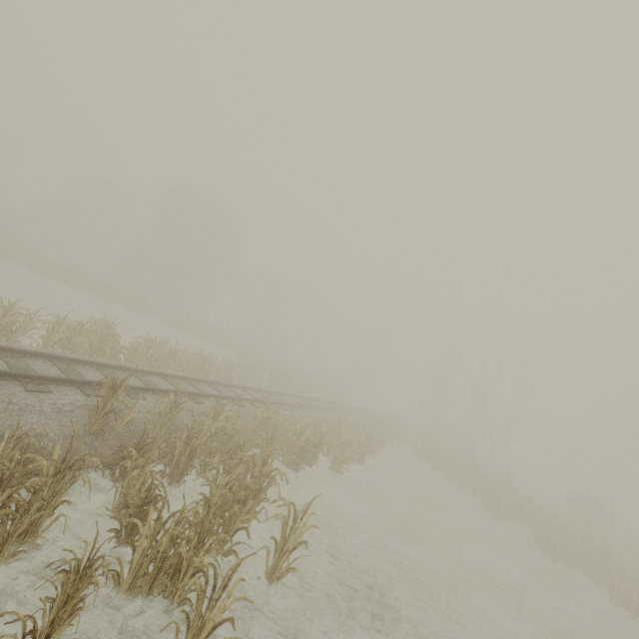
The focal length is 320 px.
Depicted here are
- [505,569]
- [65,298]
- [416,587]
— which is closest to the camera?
[416,587]

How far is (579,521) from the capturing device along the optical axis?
82.4ft

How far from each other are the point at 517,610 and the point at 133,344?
55.2 feet

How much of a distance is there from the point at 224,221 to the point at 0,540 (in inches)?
1305

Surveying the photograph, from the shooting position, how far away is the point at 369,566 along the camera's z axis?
8555 millimetres

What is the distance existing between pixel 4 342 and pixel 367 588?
1158cm

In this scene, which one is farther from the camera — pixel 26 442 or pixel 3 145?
pixel 3 145

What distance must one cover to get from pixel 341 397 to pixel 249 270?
22751mm

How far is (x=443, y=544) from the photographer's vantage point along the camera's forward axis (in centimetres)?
1234

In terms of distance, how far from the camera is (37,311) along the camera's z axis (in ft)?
38.0

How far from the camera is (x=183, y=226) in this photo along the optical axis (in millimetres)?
31703

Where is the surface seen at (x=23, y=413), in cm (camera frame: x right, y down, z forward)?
(-582, 185, 628)

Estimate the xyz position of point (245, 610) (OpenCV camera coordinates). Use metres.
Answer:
(-1.27, 4.98, 5.46)

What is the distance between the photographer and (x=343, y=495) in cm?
1243

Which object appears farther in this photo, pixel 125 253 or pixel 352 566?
pixel 125 253

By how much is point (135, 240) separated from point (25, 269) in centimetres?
1357

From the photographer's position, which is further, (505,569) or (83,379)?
(505,569)

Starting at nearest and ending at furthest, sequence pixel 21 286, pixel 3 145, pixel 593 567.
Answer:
pixel 593 567 < pixel 21 286 < pixel 3 145

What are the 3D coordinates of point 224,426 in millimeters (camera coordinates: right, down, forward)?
(-2823, 3178, 9461)

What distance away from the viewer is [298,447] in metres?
11.5
